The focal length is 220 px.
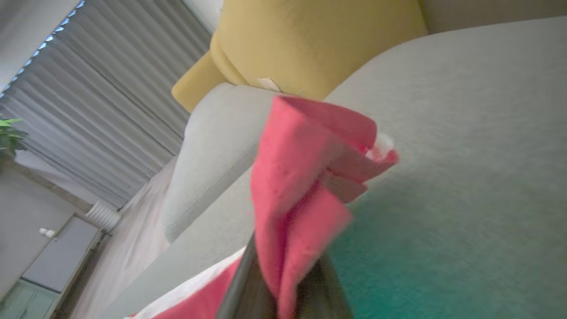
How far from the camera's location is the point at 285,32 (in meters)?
0.45

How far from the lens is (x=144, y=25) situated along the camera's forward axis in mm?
2771

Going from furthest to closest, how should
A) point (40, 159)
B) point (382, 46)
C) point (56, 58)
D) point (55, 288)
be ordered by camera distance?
1. point (40, 159)
2. point (56, 58)
3. point (55, 288)
4. point (382, 46)

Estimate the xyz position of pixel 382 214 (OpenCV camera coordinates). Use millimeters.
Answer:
(73, 27, 160)

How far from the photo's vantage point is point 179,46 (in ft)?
9.81

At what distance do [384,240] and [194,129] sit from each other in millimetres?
1215

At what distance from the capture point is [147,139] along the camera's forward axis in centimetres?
331.8

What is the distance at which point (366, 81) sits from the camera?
0.33m

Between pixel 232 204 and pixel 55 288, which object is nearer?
pixel 232 204

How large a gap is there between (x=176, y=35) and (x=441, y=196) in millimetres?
3750

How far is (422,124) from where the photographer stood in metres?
0.19

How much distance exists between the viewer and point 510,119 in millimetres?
146

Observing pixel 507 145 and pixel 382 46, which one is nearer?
pixel 507 145

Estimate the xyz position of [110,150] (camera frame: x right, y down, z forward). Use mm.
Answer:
(-2603, -396, 3210)

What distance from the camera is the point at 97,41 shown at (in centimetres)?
267.3

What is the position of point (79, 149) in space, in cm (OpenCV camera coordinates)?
(-297.1, -39.7, 307.6)

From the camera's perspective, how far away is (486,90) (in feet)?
0.57

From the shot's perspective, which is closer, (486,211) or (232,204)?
(486,211)

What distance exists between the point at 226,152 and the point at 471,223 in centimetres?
55.0

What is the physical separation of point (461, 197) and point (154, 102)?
379.3 cm

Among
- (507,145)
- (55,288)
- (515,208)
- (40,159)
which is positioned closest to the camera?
(515,208)

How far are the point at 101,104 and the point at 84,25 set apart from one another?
0.96 m

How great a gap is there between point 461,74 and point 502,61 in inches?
1.22
